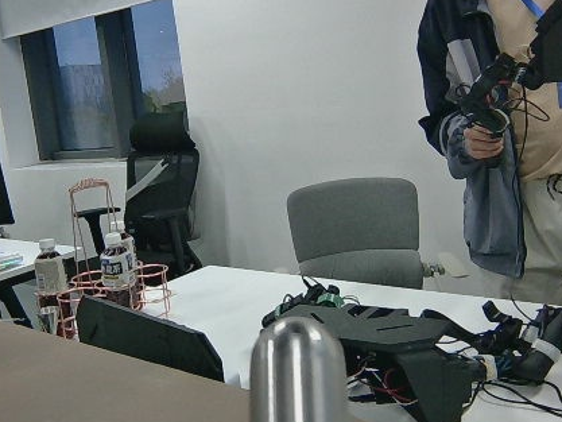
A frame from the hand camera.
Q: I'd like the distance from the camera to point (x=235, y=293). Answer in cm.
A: 147 centimetres
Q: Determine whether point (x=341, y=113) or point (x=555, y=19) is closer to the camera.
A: point (x=555, y=19)
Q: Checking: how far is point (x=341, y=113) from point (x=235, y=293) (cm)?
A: 137 centimetres
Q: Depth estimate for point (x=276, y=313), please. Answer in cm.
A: 108 centimetres
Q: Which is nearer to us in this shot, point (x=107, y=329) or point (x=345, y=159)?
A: point (x=107, y=329)
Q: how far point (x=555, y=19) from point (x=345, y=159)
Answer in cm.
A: 167 centimetres
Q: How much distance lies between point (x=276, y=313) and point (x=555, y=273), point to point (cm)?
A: 74 centimetres
